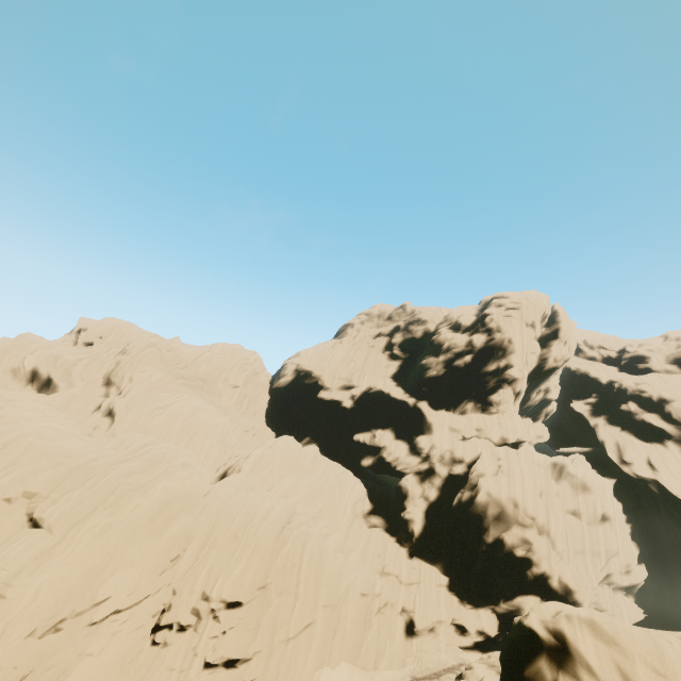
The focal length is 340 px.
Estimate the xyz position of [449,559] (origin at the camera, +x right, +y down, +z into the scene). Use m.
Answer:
(10.20, 20.46, 31.86)

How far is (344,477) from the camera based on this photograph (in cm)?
3669

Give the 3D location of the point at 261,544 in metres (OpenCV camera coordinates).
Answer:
(-5.18, 13.32, 22.27)

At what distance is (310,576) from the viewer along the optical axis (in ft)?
77.8

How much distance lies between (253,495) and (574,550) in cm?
3024

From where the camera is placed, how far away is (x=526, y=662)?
968cm

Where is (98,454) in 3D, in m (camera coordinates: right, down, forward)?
(-15.66, 7.40, 22.03)

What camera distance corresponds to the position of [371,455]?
40.0 meters

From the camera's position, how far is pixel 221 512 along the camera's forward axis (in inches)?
938

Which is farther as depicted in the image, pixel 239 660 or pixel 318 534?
pixel 318 534

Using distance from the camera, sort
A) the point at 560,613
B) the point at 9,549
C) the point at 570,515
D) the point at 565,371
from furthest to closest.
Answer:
1. the point at 565,371
2. the point at 570,515
3. the point at 9,549
4. the point at 560,613

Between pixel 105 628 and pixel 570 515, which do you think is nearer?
pixel 105 628

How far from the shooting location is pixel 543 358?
4322 centimetres

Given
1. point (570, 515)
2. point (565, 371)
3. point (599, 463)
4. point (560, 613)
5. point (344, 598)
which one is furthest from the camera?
point (565, 371)

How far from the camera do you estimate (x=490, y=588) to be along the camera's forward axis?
102 ft

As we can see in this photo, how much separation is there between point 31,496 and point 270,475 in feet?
56.7

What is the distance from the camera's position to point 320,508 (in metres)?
31.8

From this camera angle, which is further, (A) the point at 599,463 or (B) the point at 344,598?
(A) the point at 599,463

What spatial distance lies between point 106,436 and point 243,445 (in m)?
15.0

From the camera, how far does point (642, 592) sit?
1266 inches

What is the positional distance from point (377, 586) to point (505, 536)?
12518mm

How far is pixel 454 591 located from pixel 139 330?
5179 cm

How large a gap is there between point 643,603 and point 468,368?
26460 mm
